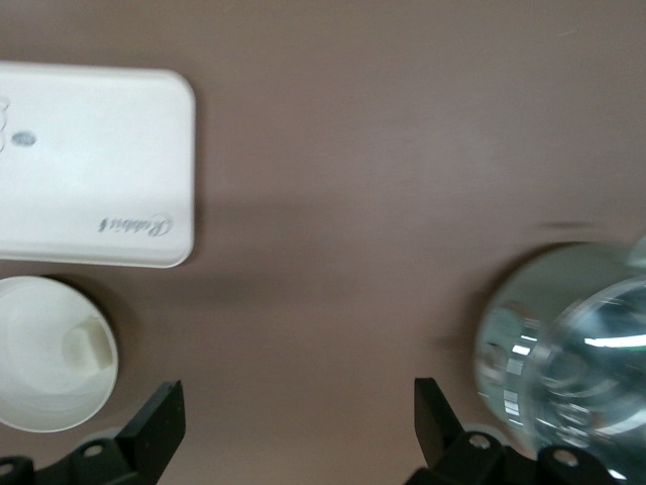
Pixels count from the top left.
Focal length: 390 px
What depth would a depth sensor at the camera report for the surface at (417, 53)? Reply in plain English. -> The surface at (417, 53) sits about 42 cm away.
Give me the direct distance from the surface at (405, 20) to the surface at (199, 205). Reply in plain English. -> About 31 cm, straight-line.
Could you work out the distance between the surface at (417, 53) and the surface at (217, 358)? Reply in plain English. -> Roughly 43 cm.
